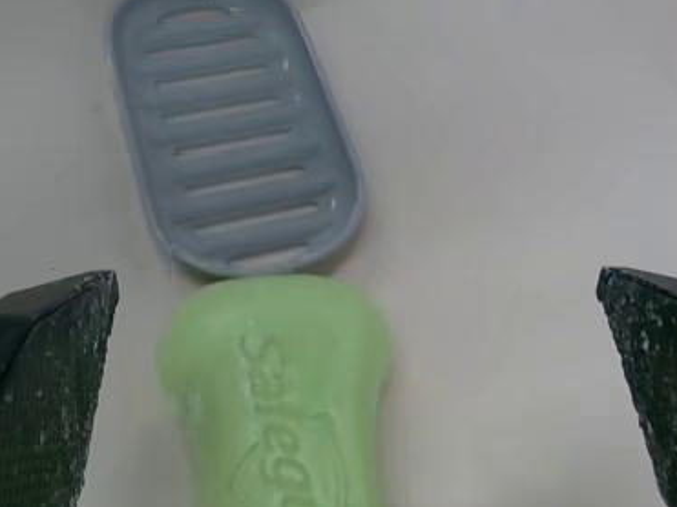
**Question:** Find the distance between point x=395, y=352 and the camera.
**Answer:** About 15.7 centimetres

**Question:** Determine whether point x=672, y=287 is located at a distance greater than 21 centimetres from the camera.
**Answer:** No

**Question:** If I'm looking through this camera, how far away is point x=665, y=362?
**Answer:** About 9.0 centimetres

**Question:** Is the separation between point x=466, y=453 and the camera under 10 centimetres?
**Answer:** No

**Question:** Which is the more faraway one, point x=11, y=445 or point x=95, y=81?
**Answer:** Point x=95, y=81

**Question:** I want to know how far point x=340, y=310 is from the camera.
**Answer:** About 14.9 centimetres

